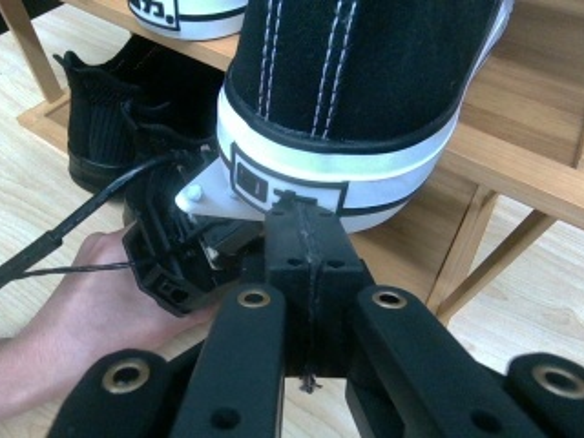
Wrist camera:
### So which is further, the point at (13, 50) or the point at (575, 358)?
the point at (13, 50)

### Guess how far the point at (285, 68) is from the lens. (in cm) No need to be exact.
11 cm

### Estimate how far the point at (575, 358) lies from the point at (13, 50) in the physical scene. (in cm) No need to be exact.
69 cm

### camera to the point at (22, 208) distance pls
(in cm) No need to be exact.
35 cm

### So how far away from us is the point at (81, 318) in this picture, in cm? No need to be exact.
22 cm

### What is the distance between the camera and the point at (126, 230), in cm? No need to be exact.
23 cm

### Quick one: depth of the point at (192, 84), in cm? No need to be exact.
32 cm

